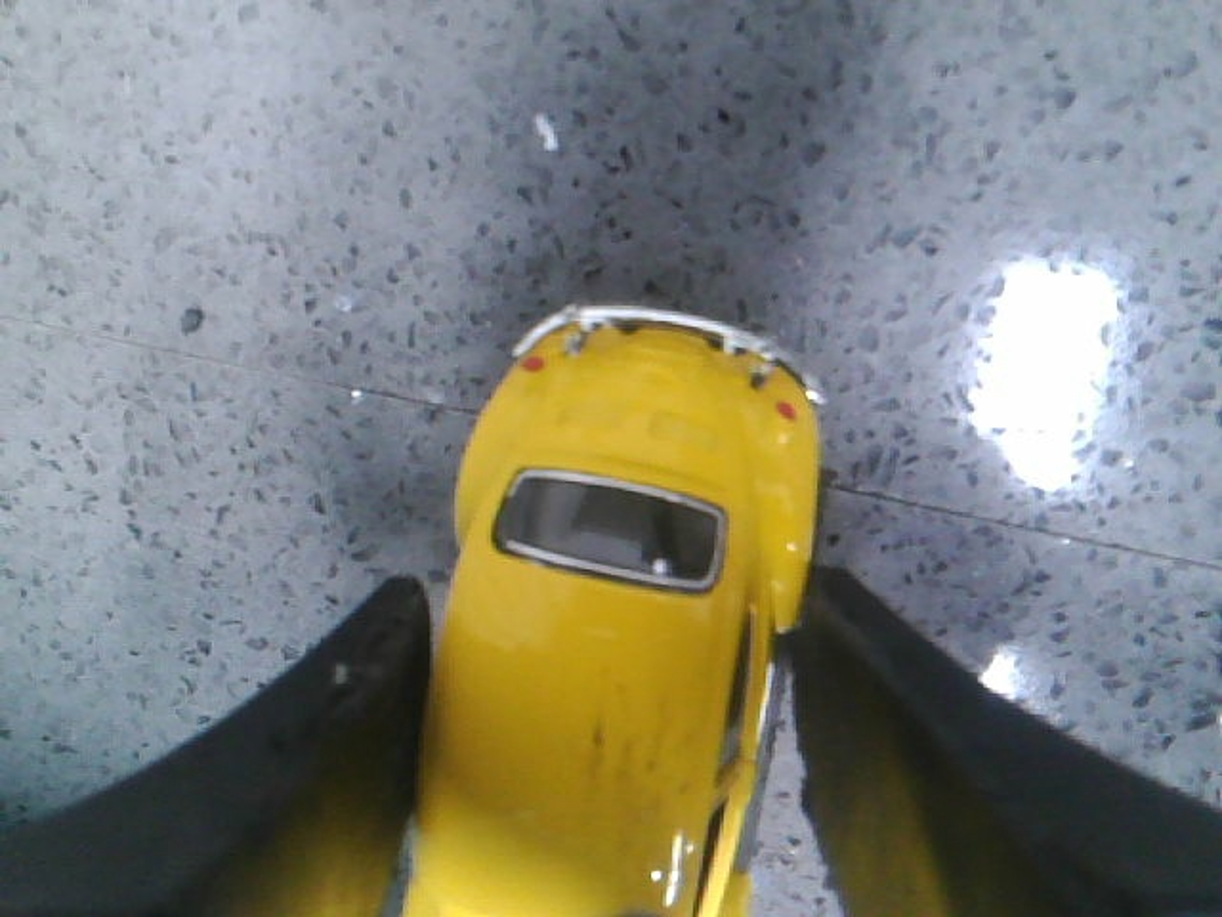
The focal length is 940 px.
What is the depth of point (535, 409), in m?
0.10
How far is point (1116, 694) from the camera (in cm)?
12.2
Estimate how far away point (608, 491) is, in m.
0.10
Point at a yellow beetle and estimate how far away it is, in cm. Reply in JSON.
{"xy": [634, 507], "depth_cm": 9.6}
